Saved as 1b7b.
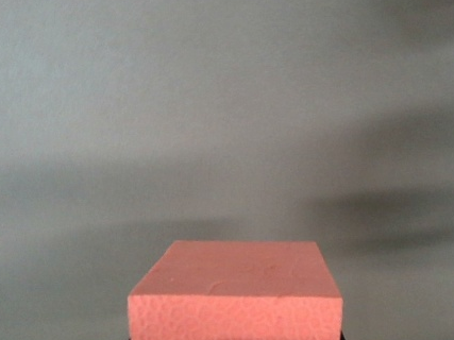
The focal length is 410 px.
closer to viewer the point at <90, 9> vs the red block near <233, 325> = the red block near <233, 325>
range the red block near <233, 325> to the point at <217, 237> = 20.2 cm
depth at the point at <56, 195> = 31.9 cm
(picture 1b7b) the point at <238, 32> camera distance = 28.5 cm
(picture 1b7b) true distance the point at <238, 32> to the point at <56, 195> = 17.9 cm
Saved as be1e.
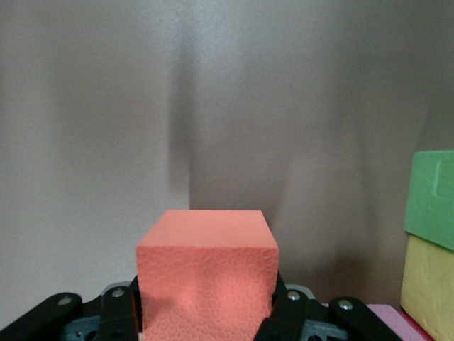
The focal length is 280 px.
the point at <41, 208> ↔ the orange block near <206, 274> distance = 16.9 cm
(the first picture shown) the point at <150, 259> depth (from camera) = 32.2 cm
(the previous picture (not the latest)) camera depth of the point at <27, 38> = 30.0 cm
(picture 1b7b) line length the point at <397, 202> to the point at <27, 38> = 28.8 cm
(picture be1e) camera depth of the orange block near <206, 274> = 11.4 cm
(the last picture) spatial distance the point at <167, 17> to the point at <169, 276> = 17.8 cm
